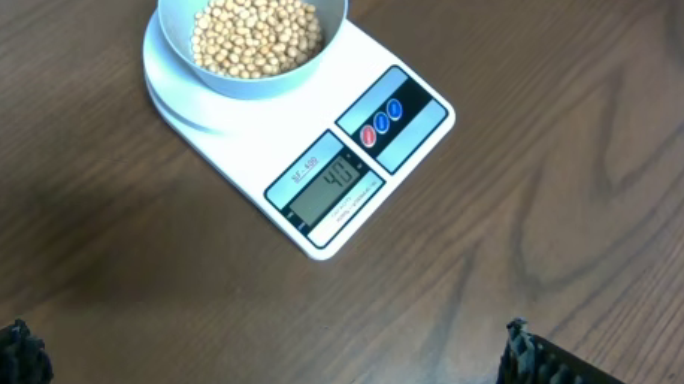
* **the flat white digital scale at (393, 114) approach depth from the fingertips:** 27 cm
* **hand lateral shift for the flat white digital scale at (393, 114):** Right by 9 cm
